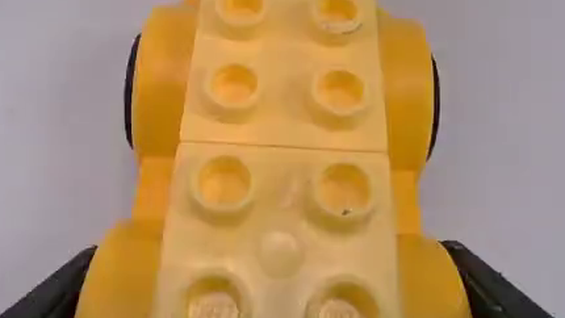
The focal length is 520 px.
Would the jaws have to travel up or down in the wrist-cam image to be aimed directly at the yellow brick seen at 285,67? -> up
